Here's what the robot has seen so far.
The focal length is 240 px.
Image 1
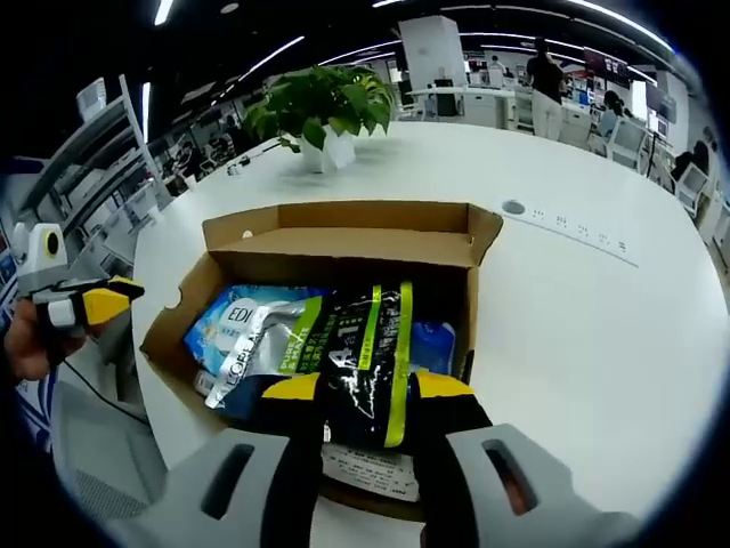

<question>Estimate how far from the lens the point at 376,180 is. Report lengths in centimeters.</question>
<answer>48.0</answer>
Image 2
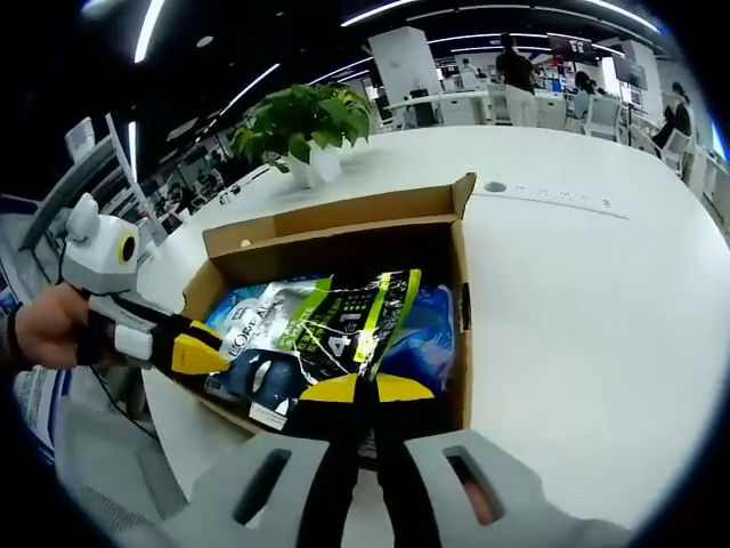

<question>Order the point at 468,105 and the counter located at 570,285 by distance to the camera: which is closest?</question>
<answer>counter located at 570,285</answer>
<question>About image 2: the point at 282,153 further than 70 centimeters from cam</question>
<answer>No</answer>
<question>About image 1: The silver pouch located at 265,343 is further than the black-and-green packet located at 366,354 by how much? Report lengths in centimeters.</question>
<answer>4.2</answer>
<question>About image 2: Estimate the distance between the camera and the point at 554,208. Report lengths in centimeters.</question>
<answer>26.4</answer>
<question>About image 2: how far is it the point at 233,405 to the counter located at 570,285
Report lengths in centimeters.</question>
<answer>34.5</answer>
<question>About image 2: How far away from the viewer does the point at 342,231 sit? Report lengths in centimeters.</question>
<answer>19.3</answer>
